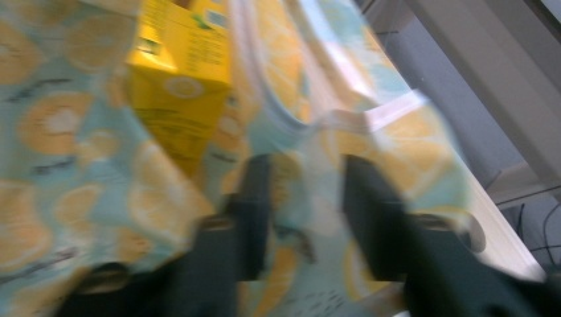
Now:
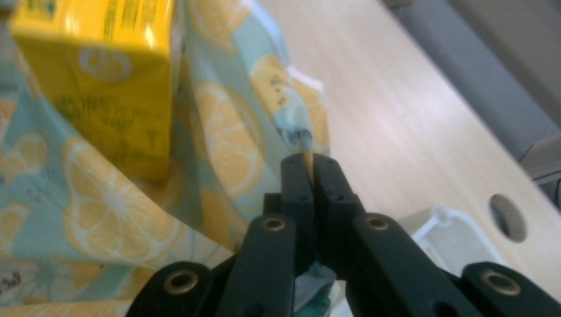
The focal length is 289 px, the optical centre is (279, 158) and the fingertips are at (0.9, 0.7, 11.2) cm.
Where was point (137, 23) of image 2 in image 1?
[209, 63]
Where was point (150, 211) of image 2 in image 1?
[196, 202]
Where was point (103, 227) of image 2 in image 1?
[159, 211]
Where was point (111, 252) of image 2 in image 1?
[162, 230]
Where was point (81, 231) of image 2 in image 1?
[140, 211]
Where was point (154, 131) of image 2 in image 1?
[200, 139]
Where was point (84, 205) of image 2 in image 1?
[144, 192]
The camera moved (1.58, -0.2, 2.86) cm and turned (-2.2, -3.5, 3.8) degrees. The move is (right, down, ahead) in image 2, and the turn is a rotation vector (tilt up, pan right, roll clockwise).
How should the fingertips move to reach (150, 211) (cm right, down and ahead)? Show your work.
Match in image 1: (196, 202)
Lens distortion: small
With the camera's turn undone = (196, 202) rotated by (2.2, 3.5, -3.8) degrees = (218, 195)
Disparity in x = 218 - 150 = 68 px
Pixels from centre = 218 - 279 = -61 px
Depth = (focal length × move right - pixels from centre × move ahead) / disparity = (289 × 1.58 - (-61) × 2.86) / 68 = (456.62 - (-174.46)) / 68 = 631.08 / 68 = 9.3 cm
Right of the camera = (x - centre x) × depth / focal length = (150 - 279) × 9.3 / 289 = -4.2 cm
Down from the camera = (y - centre y) × depth / focal length = (211 - 158) × 9.3 / 289 = 1.7 cm
Offset = (right, down, depth) - fingertips = (-4.2, 1.7, 9.3) - (0.9, 0.7, 11.2) = (-5.1, 1.0, -1.9) cm
If I closed now, would that point be between the fingertips? no
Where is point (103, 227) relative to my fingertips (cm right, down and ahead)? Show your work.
Match in image 1: (159, 211)
Lens distortion: small
With the camera's turn undone = (159, 211) rotated by (2.2, 3.5, -3.8) degrees = (183, 206)
Disparity in x = 183 - 103 = 80 px
Pixels from centre = 183 - 279 = -96 px
Depth = (focal length × move right - pixels from centre × move ahead) / disparity = (289 × 1.58 - (-96) × 2.86) / 80 = (456.62 - (-274.56)) / 80 = 731.18 / 80 = 9.1 cm
Right of the camera = (x - centre x) × depth / focal length = (103 - 279) × 9.1 / 289 = -5.5 cm
Down from the camera = (y - centre y) × depth / focal length = (227 - 158) × 9.1 / 289 = 2.2 cm
Offset = (right, down, depth) - fingertips = (-5.5, 2.2, 9.1) - (0.9, 0.7, 11.2) = (-6.4, 1.5, -2.1) cm
If I closed now, would that point be between the fingertips? no
